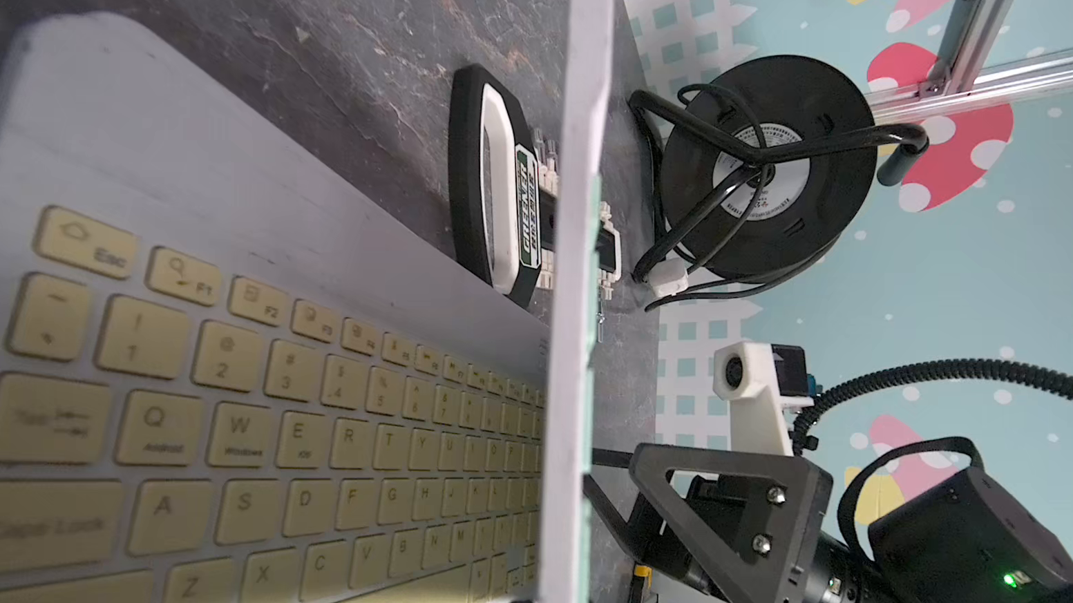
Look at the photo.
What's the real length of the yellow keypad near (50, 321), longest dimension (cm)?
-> 1.4 cm
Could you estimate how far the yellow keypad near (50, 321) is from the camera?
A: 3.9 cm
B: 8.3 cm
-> B: 8.3 cm
